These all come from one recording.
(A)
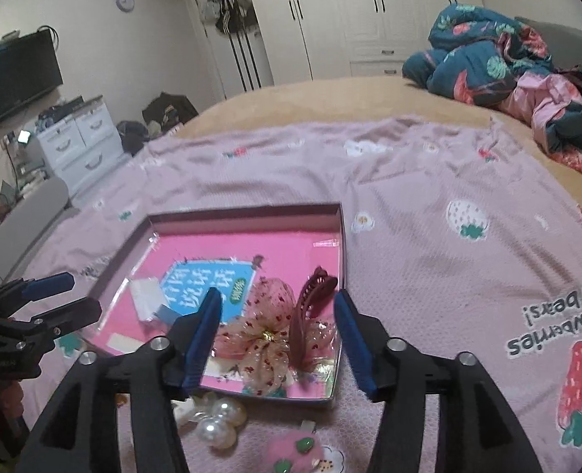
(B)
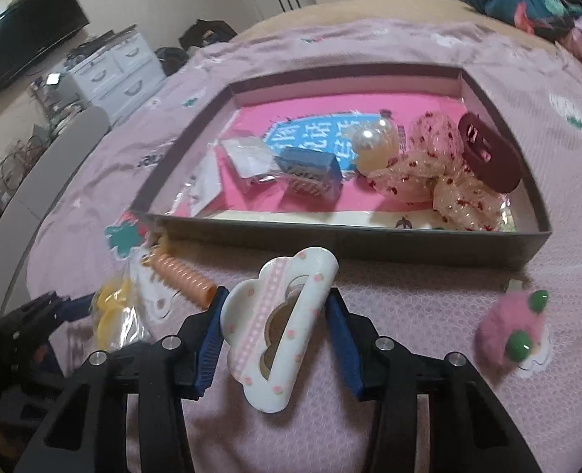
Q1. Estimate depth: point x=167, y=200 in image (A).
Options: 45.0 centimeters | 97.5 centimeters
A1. 45.0 centimeters

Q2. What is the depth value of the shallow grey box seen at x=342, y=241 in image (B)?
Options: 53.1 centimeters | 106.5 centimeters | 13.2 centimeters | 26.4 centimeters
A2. 13.2 centimeters

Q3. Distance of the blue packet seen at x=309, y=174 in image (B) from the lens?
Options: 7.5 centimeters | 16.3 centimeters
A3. 16.3 centimeters

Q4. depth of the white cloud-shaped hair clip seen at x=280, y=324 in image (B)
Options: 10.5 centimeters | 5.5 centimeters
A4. 10.5 centimeters

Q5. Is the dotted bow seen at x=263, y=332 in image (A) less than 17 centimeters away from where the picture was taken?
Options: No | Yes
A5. No

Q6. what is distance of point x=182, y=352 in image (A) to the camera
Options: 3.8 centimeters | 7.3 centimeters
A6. 7.3 centimeters

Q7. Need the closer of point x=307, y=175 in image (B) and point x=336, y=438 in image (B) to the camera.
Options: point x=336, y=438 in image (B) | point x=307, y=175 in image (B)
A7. point x=336, y=438 in image (B)

